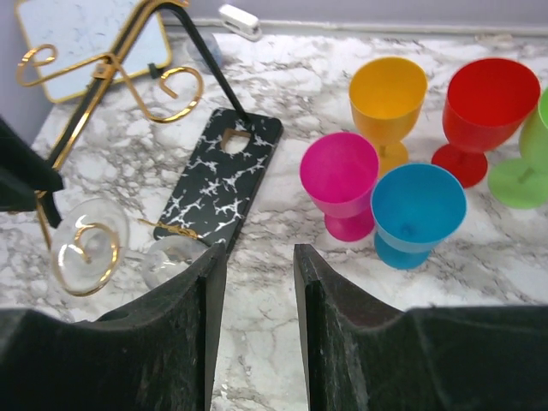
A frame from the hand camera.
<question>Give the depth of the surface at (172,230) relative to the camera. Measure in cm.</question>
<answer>54.3</answer>
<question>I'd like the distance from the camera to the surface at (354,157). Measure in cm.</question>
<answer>38.6</answer>
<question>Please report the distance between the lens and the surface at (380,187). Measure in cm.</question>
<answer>34.1</answer>
